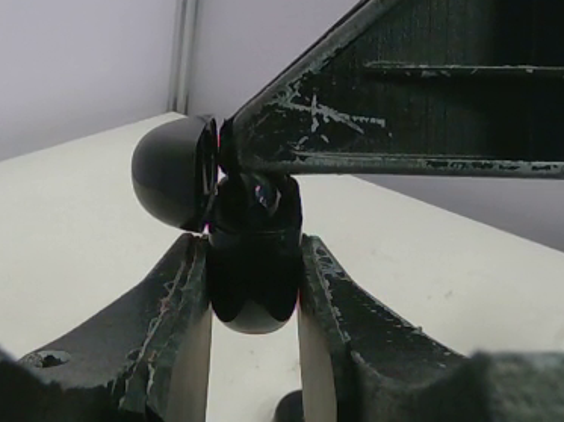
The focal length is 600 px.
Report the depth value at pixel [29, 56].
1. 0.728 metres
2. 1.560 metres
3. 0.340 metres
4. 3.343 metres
1.
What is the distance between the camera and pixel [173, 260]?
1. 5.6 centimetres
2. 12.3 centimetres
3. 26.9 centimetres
2.
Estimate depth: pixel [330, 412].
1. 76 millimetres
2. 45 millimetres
1.
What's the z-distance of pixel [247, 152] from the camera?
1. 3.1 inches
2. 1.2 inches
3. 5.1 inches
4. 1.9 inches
3.
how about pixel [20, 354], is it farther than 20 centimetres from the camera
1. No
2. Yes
2.
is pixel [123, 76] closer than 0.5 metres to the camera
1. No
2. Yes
1.
